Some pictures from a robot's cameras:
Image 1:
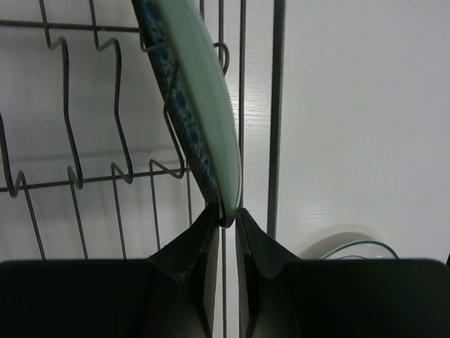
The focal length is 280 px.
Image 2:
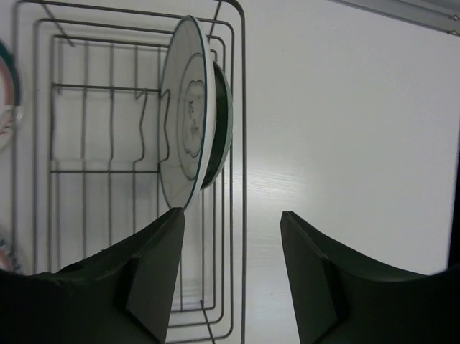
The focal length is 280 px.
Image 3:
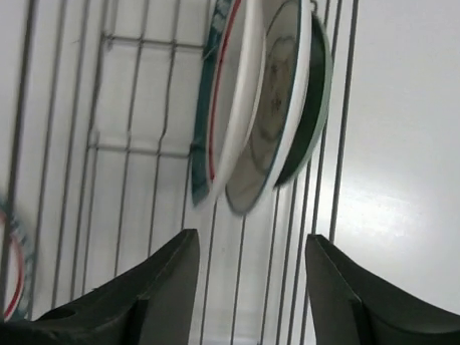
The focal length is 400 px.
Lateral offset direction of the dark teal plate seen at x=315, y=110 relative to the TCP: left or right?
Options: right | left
right
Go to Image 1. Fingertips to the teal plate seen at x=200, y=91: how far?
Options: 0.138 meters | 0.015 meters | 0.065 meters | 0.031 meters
0.065 meters
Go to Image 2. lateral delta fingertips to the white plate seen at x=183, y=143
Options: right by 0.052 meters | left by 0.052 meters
left by 0.052 meters
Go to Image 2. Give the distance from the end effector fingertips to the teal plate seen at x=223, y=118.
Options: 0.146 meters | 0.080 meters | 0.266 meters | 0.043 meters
0.146 meters
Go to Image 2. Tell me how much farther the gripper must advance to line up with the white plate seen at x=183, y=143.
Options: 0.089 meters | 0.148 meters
0.148 meters
